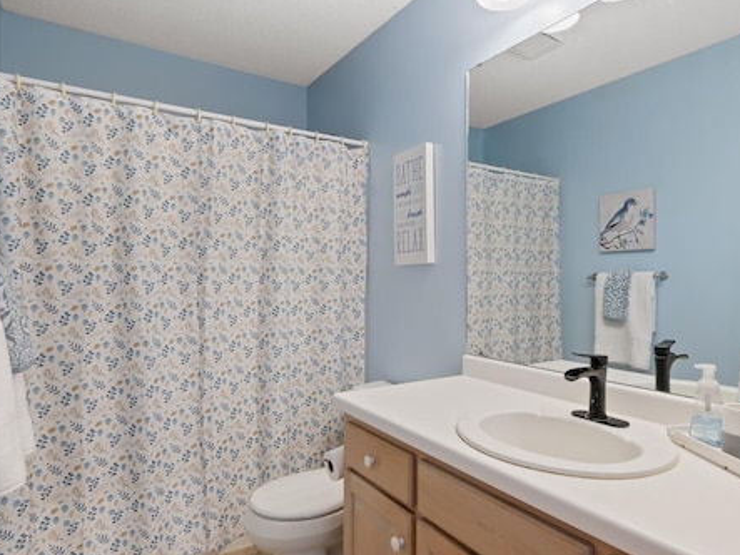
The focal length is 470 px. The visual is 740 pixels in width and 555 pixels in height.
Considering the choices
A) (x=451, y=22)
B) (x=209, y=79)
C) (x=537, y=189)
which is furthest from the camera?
(x=209, y=79)

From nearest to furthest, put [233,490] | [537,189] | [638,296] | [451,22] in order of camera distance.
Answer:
[638,296] < [537,189] < [451,22] < [233,490]

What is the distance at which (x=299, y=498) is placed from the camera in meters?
1.86

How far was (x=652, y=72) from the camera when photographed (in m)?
1.20

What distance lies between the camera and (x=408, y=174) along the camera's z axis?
2.09 metres

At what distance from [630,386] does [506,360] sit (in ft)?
1.57

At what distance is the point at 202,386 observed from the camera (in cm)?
213

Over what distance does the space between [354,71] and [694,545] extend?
8.31 feet

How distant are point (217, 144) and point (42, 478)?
1449 mm

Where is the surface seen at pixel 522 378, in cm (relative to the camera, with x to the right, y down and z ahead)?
(52, 34, 153)

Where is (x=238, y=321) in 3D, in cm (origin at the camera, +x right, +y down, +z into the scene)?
(-58, 20, 221)

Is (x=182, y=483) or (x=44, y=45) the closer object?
(x=182, y=483)

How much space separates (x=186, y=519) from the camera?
211cm

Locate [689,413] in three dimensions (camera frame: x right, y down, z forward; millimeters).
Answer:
(788, 336, 1062)

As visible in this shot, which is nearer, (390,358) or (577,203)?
(577,203)

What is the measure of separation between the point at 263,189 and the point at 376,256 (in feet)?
2.04

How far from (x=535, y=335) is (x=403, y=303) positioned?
75 centimetres

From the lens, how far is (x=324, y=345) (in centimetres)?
238

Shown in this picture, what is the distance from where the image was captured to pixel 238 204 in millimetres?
2219

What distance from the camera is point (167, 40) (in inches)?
103

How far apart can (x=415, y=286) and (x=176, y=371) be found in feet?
3.50

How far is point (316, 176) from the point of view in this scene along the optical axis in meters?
2.37

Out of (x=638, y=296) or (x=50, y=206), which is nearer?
(x=638, y=296)
